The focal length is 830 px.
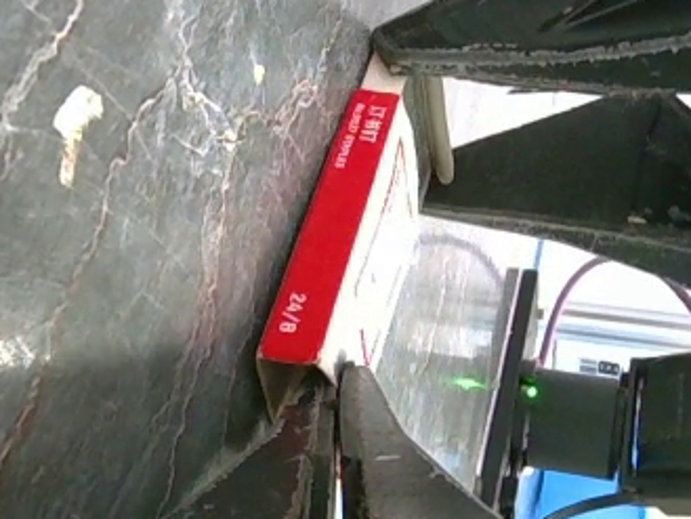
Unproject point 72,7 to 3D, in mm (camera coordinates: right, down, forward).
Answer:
(-28, -26, 84)

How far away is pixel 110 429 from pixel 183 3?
0.054m

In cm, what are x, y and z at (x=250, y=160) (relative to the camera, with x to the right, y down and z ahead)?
(-1.5, -1.5, 12.9)

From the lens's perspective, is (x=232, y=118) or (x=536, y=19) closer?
(x=232, y=118)

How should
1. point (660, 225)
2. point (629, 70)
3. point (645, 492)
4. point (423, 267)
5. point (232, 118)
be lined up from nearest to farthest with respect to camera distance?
point (232, 118)
point (629, 70)
point (660, 225)
point (423, 267)
point (645, 492)

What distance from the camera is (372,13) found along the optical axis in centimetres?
18.1

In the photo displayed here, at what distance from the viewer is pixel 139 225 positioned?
0.101 meters

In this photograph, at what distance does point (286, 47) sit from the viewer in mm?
138

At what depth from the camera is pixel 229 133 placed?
0.396 ft

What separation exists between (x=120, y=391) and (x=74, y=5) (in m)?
0.045

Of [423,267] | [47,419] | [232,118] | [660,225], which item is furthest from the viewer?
[423,267]

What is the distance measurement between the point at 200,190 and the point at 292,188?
3.5cm

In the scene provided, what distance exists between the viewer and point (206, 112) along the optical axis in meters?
0.114

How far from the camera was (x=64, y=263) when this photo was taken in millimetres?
87

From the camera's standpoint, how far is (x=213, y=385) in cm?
12.4

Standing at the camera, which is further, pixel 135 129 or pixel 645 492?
pixel 645 492

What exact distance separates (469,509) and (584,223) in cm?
12.2

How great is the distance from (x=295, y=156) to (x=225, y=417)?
0.048 m

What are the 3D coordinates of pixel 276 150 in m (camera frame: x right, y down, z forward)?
(-0.012, -0.018, 0.138)

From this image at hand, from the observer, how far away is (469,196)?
0.204 meters

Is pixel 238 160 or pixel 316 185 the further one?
pixel 316 185

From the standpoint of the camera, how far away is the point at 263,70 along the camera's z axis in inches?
5.13

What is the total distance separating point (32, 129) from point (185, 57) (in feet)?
0.102
